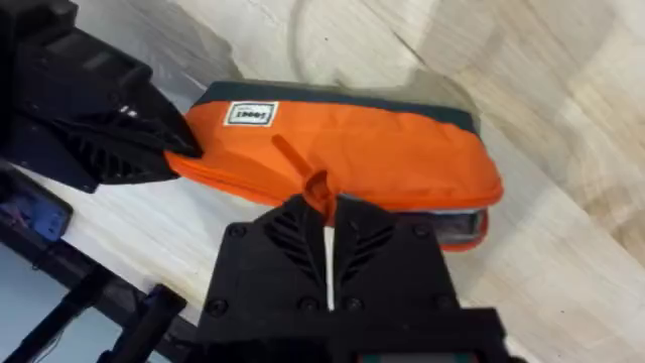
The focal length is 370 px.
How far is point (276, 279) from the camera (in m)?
0.146
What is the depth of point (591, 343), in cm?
35.6
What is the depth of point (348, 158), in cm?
21.6
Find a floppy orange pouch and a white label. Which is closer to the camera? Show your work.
Floppy orange pouch: pixel (326, 145), depth ≈ 22.2 cm
White label: pixel (249, 114), depth ≈ 25.8 cm
Depths: 22.2 < 25.8
Closer to the camera: floppy orange pouch
